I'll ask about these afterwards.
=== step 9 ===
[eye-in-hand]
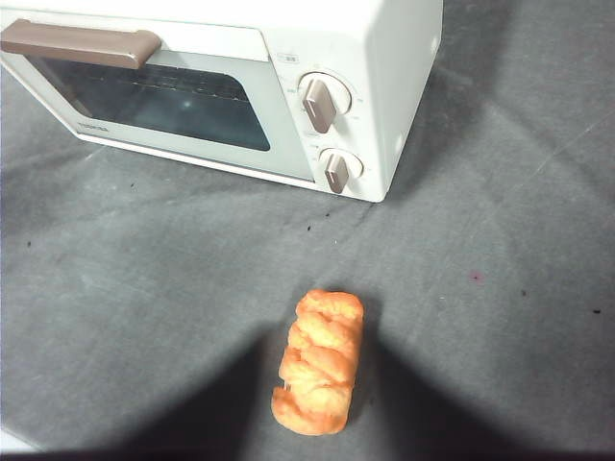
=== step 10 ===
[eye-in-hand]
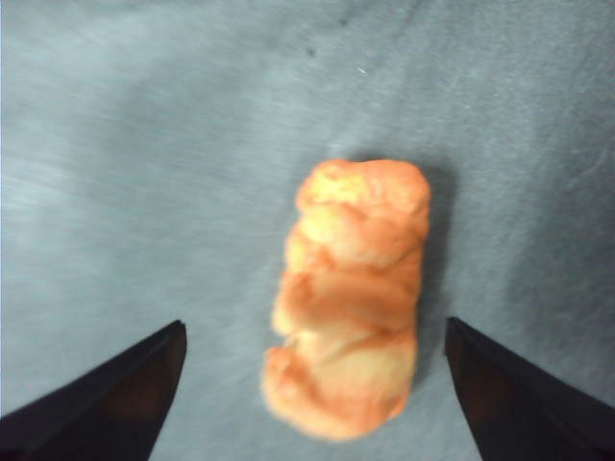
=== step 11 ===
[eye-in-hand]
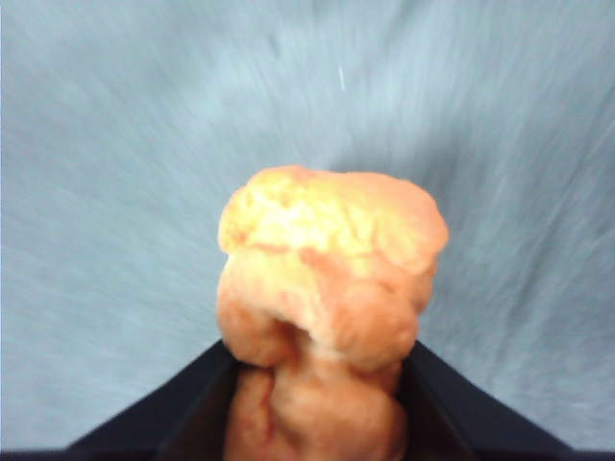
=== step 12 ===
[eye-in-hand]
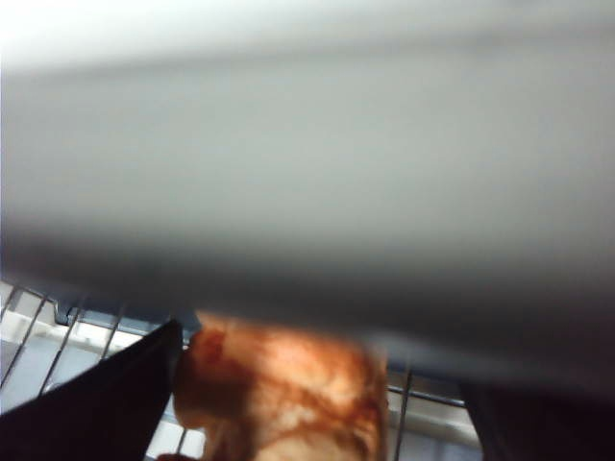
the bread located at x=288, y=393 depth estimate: 4 inches
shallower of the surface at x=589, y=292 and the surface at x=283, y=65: the surface at x=589, y=292
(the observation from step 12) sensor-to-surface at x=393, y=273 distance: 5 inches
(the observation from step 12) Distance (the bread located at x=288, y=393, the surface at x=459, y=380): 2 inches
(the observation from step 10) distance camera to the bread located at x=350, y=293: 6 inches
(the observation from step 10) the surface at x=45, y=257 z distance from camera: 10 inches
